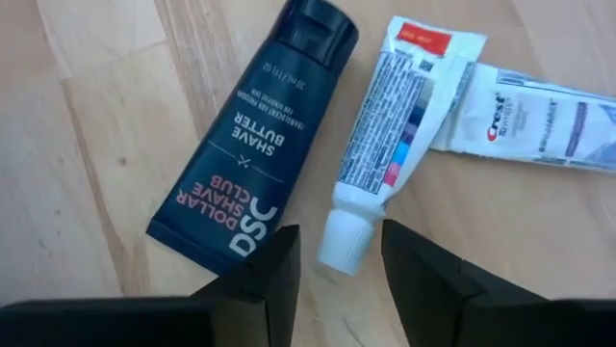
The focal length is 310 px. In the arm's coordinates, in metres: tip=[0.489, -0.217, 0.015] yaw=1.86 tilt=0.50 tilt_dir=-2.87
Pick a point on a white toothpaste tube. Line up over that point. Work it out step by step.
White toothpaste tube: pixel (428, 57)
Going straight down, the gripper lands at: (339, 231)
Offset right in the picture: about 0.031 m
Offset up in the picture: about 0.060 m
Picture right, in the arm's axes = (cos(yaw), sin(yaw)) = (cos(1.86), sin(1.86)) = (-0.285, 0.958)
Picture up, in the arm's axes = (-sin(yaw), cos(yaw)) = (-0.958, -0.285)
Move = offset right * picture right + offset up * picture up = 0.031 * (-0.285, 0.958) + 0.060 * (-0.958, -0.285) = (-0.066, 0.013) m
New position = tip + move = (0.489, -0.217) + (-0.066, 0.013) = (0.423, -0.204) m
Distance to move = sqrt((-0.066)^2 + 0.013^2) = 0.067 m
Lined up to begin with (within 0.02 m)? 0.067 >= 0.02, so no
